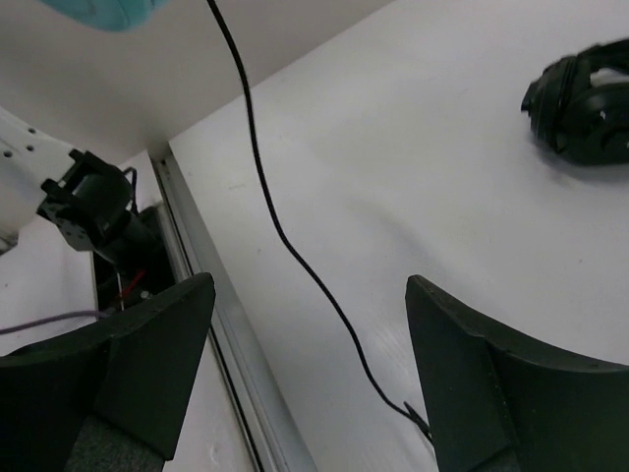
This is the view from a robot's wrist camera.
How far are the pincers' tips from the smaller black headphones seen at (580,118)?

31.1 centimeters

